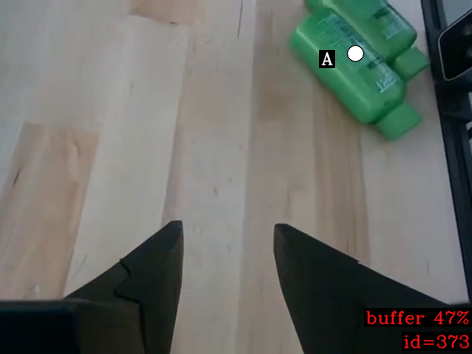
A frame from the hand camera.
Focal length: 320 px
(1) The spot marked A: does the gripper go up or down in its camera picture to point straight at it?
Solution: Up.
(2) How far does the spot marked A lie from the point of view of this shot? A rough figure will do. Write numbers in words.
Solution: Twenty-one centimetres.
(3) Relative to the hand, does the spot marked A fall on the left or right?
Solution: Right.
